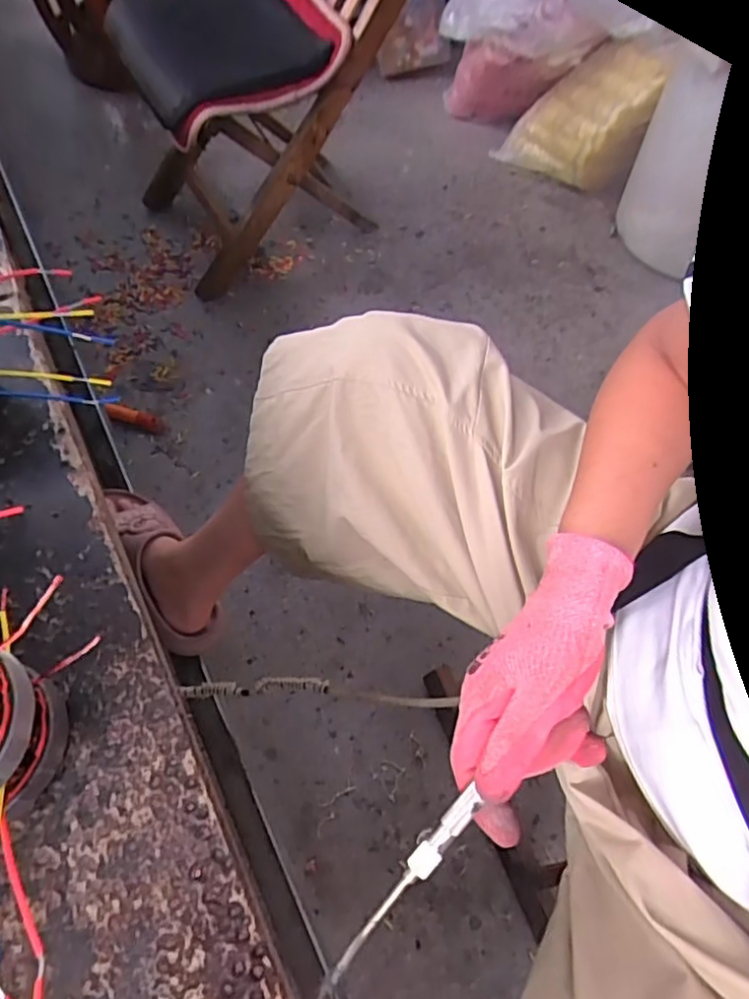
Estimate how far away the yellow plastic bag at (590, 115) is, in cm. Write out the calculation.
Edges: (540, 173), (666, 48)
True span: about 39.7 cm
Span in pixels = sqrt((666 - 540)^2 + (173 - 48)^2) = 177 px
Focal length: about 630 px
Distance from the camera = focal length * true span / span in pixels = 630 * 39.7 / 177 = 141.3 cm
